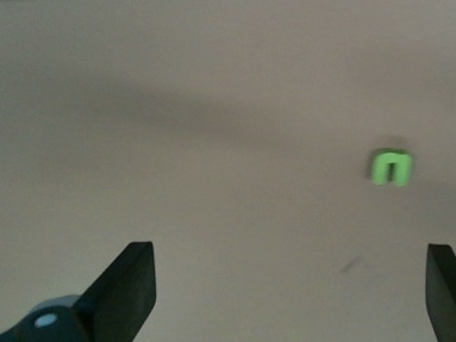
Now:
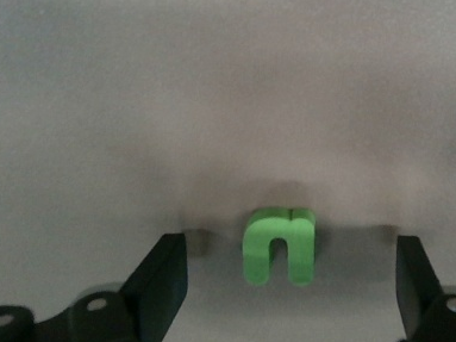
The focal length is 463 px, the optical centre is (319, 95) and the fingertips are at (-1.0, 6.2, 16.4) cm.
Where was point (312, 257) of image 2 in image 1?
[409, 174]
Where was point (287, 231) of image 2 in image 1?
[396, 159]
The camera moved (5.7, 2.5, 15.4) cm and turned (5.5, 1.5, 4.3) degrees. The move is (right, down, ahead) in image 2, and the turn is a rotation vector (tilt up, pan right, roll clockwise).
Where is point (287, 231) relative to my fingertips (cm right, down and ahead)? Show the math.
Same point in image 1: (396, 159)
Lens distortion: small
Corrected for the turn = (396, 159) rotated by (-5.5, -1.5, -4.3) degrees = (391, 199)
Disparity in x = 391 - 287 = 104 px
Pixels from centre = 391 - 319 = 72 px
Depth = (focal length × move right - pixels from centre × move ahead) / disparity = (463 × 5.7 - 72 × 15.4) / 104 = (2639.1 - 1108.8) / 104 = 1530.3 / 104 = 14.7 cm
Right of the camera = (x - centre x) × depth / focal length = (287 - 319) × 14.7 / 463 = -1.0 cm
Down from the camera = (y - centre y) × depth / focal length = (231 - 95) × 14.7 / 463 = 4.3 cm
Offset = (right, down, depth) - fingertips = (-1.0, 4.3, 14.7) - (-1.0, 6.2, 16.4) = (0.0, -1.9, -1.7) cm
Between the fingers? no
